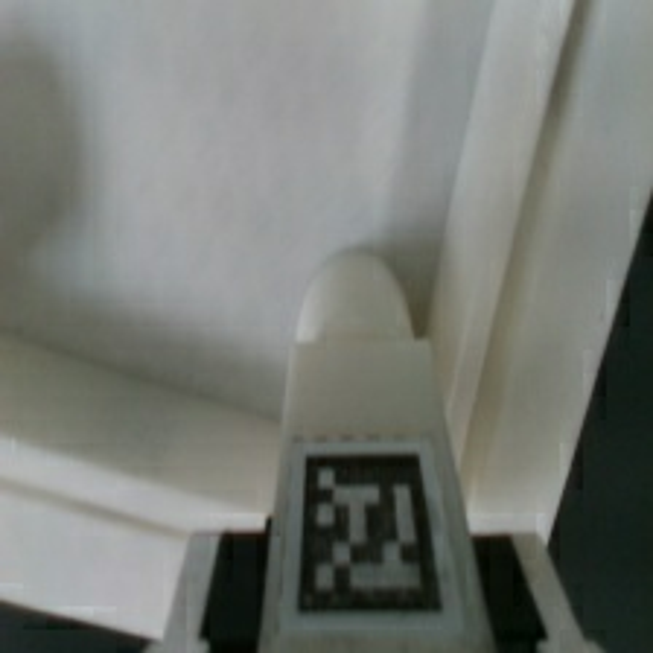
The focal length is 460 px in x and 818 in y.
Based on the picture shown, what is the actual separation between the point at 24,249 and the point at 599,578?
0.616 ft

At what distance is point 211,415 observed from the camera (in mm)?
135

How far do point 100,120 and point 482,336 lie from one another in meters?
0.099

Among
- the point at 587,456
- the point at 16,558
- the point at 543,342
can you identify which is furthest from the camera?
the point at 587,456

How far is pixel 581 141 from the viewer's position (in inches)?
3.66

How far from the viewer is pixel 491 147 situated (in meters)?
0.103

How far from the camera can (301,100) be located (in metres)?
0.117

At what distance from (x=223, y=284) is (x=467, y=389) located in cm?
6.7

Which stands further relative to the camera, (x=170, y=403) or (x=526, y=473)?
(x=170, y=403)

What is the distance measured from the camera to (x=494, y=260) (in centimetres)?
10.0

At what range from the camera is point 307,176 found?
0.121 metres

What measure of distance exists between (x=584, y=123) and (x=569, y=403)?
0.037m

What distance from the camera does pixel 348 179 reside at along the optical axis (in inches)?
4.79

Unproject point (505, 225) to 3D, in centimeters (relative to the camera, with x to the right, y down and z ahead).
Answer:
(3.7, -1.1, 9.8)

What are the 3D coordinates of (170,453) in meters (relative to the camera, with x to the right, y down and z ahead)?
(-0.044, 0.020, 0.127)

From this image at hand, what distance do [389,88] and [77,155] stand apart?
0.081 metres

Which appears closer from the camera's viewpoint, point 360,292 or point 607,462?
point 360,292

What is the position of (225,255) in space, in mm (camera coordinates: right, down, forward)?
(-29, -10, 127)

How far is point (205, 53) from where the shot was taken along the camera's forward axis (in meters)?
0.114

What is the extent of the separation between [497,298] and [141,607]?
4.11 inches

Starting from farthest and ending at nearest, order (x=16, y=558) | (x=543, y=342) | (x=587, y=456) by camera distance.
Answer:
(x=587, y=456)
(x=16, y=558)
(x=543, y=342)

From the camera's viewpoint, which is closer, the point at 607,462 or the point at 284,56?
the point at 284,56

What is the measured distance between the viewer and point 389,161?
0.395ft
